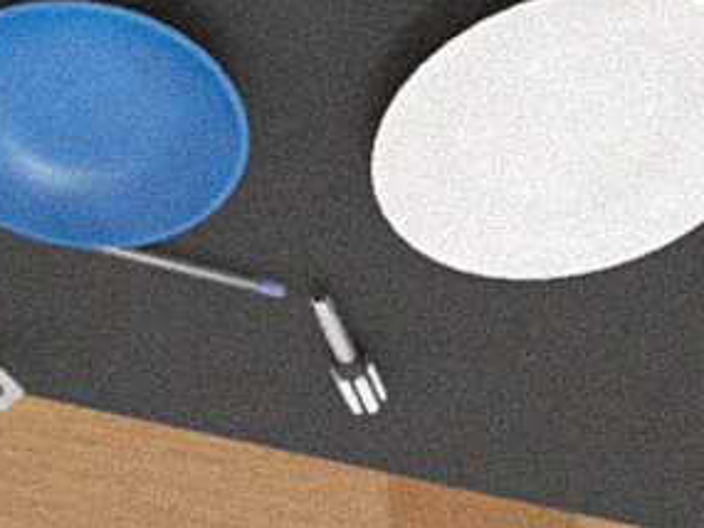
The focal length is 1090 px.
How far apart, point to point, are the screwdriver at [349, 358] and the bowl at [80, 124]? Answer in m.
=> 0.185
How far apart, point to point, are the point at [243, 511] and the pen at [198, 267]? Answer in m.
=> 2.299
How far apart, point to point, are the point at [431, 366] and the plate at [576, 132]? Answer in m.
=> 0.170
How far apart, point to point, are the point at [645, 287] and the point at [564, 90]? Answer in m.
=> 0.142
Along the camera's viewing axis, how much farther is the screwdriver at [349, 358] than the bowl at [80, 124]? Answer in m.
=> 0.115
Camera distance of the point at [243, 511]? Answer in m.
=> 2.691
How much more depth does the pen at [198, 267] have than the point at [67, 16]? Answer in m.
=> 0.111
